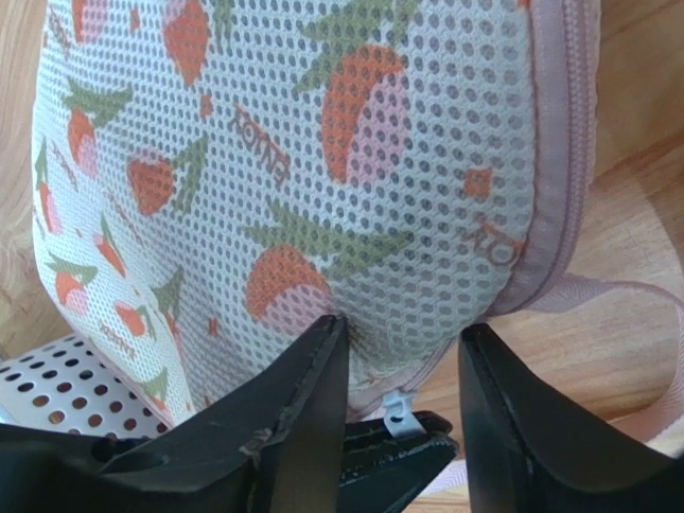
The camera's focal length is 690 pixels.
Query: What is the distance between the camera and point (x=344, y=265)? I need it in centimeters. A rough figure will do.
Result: 14 cm
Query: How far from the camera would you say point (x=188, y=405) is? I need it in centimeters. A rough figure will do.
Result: 21 cm
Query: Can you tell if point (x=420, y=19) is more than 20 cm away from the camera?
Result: No
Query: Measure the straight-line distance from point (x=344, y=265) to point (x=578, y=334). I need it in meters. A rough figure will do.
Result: 0.08 m
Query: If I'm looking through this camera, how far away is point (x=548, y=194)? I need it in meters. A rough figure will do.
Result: 0.11 m
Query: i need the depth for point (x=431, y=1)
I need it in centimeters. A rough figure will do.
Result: 11 cm
